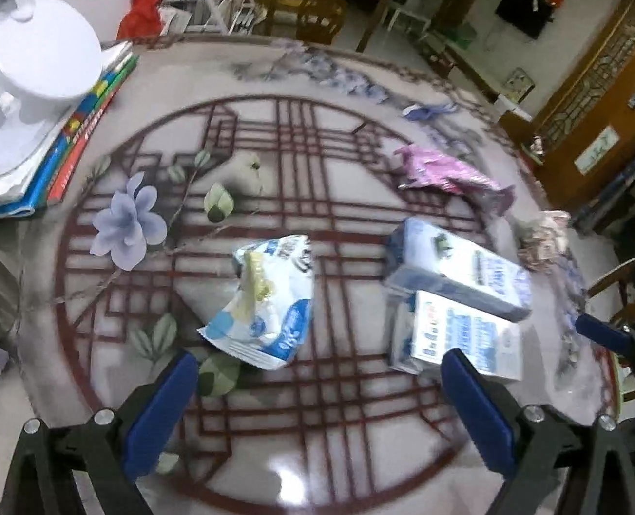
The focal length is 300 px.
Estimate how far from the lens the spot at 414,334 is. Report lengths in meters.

About 0.182 meters from the camera.

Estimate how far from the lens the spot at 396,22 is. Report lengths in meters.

About 3.273 meters from the camera.

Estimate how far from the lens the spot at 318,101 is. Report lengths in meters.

About 0.356 meters from the camera.

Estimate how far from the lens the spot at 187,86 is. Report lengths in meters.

About 0.316 meters from the camera.

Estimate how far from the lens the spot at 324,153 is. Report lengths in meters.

About 0.304 meters from the camera.

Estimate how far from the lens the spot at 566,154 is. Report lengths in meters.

About 1.678 meters from the camera.

